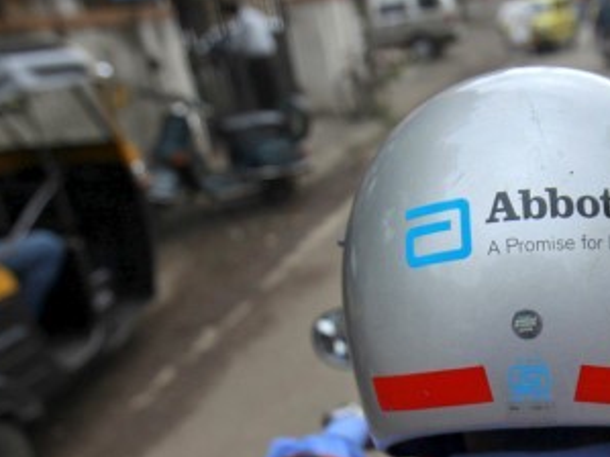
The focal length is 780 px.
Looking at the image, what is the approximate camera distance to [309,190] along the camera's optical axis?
28.7ft

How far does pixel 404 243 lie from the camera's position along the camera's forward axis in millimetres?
1011

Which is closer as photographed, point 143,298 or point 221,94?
point 143,298

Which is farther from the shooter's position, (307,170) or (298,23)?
(298,23)

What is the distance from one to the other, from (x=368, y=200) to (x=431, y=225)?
152 millimetres

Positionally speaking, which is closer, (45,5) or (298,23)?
(298,23)

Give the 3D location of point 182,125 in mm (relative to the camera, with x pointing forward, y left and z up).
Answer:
(8064, 1061, 934)

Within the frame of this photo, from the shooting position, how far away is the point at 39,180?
5873mm

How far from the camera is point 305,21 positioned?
13.4 meters

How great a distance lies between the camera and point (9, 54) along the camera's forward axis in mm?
4344

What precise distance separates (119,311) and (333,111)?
342 inches

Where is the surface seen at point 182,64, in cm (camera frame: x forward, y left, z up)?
(984, 127, 182)

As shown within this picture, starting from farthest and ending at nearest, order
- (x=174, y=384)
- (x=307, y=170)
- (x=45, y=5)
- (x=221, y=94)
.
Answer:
(x=45, y=5) → (x=221, y=94) → (x=307, y=170) → (x=174, y=384)

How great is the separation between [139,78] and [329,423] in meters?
8.07

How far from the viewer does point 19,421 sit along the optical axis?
12.5 feet

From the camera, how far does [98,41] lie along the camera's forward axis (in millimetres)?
8743

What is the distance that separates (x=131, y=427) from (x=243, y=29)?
6.14 meters

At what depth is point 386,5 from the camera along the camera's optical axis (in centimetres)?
2273

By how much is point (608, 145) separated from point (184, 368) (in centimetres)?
407

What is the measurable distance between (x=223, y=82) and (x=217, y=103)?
10.7 inches

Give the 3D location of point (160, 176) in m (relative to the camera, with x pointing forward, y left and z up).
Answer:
(8.00, 1.26, 0.45)

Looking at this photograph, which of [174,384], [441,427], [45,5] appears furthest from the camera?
[45,5]

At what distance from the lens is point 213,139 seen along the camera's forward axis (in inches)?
373
